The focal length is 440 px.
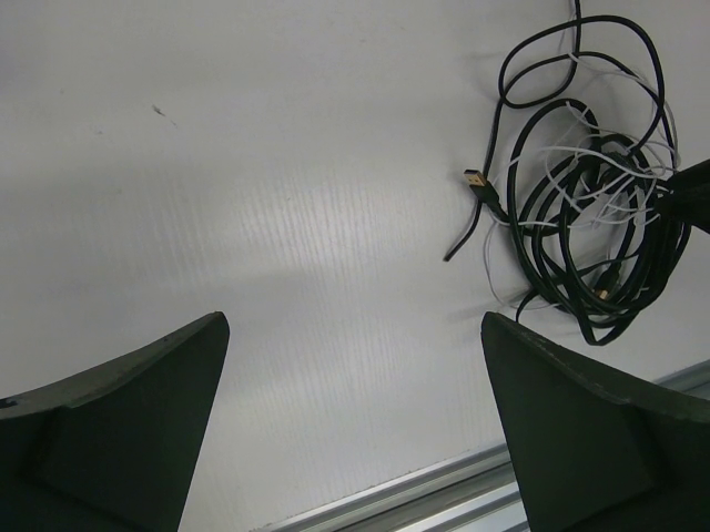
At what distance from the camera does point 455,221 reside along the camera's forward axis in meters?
0.313

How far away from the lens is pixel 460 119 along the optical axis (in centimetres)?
30.7

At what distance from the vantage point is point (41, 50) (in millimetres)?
226

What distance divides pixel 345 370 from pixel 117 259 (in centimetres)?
15.6

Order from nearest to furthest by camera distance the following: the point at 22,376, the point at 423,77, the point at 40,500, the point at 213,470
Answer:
1. the point at 40,500
2. the point at 22,376
3. the point at 213,470
4. the point at 423,77

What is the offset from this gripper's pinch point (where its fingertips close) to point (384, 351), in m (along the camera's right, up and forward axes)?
(0.020, -0.038, 0.154)

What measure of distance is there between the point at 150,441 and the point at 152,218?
182mm

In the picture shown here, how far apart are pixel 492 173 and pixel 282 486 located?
0.264m

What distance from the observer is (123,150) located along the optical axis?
24.1 cm

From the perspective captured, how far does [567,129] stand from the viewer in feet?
1.109

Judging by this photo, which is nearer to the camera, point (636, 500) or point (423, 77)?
point (636, 500)

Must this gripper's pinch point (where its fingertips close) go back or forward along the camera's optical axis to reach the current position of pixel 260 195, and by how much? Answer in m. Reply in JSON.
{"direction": "forward", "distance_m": 0.117}

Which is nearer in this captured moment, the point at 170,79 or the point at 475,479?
the point at 170,79

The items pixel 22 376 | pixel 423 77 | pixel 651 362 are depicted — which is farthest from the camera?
pixel 651 362

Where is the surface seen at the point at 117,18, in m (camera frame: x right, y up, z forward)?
(-0.132, 0.140, 0.236)

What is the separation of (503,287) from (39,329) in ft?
0.989

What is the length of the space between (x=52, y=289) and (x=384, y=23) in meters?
0.258

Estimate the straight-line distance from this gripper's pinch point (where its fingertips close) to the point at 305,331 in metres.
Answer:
0.140

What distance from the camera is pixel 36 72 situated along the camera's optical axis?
22.6cm

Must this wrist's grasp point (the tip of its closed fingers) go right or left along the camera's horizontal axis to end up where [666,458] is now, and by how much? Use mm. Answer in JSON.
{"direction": "right", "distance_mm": 45}

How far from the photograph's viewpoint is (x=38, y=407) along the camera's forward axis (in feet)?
0.232

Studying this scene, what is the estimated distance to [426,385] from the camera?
0.317 meters

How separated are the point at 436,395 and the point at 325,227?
0.148 m

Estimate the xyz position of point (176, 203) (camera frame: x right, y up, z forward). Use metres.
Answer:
(-0.105, 0.040, 0.252)

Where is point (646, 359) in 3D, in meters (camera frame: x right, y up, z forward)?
(0.261, -0.079, 0.390)

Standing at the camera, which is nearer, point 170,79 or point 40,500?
point 40,500

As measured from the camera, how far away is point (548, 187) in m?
0.334
